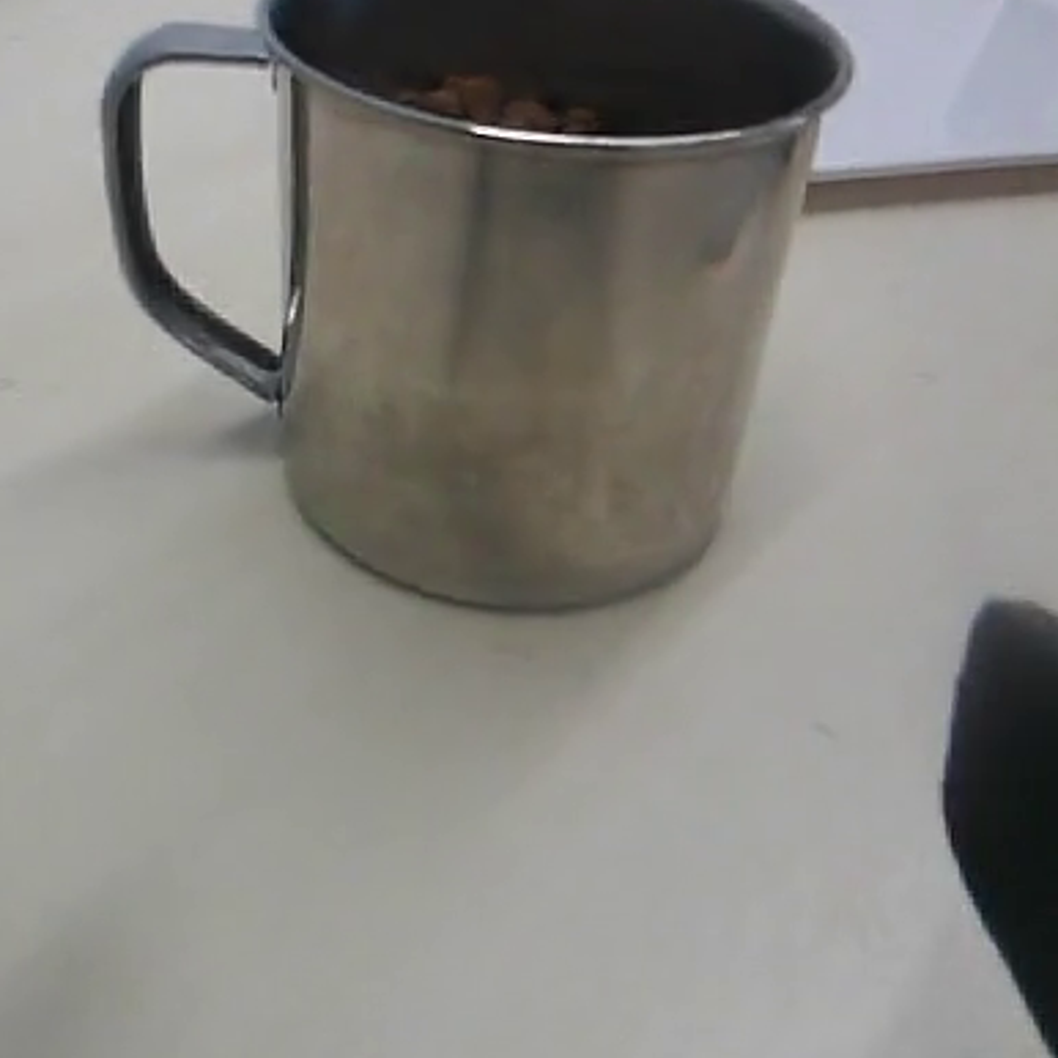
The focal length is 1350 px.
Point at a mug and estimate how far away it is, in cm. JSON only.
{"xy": [511, 374], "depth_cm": 17.7}
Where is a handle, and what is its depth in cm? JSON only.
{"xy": [187, 319], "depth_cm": 21.6}
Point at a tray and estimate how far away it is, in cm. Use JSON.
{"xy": [1010, 50], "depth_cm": 41.3}
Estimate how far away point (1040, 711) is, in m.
0.104
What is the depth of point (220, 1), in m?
0.410
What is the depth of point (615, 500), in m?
0.191
